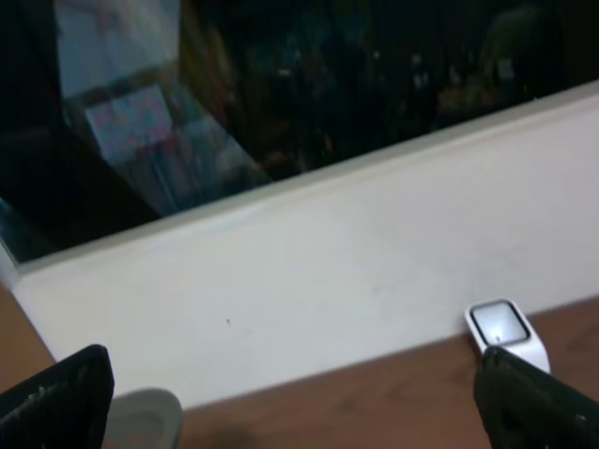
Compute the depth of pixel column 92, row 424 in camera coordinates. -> From the lens, pixel column 92, row 424 is about 8.7 cm away.
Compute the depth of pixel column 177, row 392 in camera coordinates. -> From the lens, pixel column 177, row 392 is about 79.5 cm away.
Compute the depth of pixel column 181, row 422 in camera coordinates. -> From the lens, pixel column 181, row 422 is about 39.8 cm away.
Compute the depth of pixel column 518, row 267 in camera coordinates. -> From the lens, pixel column 518, row 267 is about 73.4 cm away.
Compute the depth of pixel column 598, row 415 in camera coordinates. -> From the lens, pixel column 598, row 415 is about 6.3 cm away.
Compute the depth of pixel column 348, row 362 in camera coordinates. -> From the lens, pixel column 348, row 362 is about 78.8 cm away.
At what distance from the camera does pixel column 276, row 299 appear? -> Seen from the camera, pixel column 276, row 299 lies at a depth of 73.8 cm.
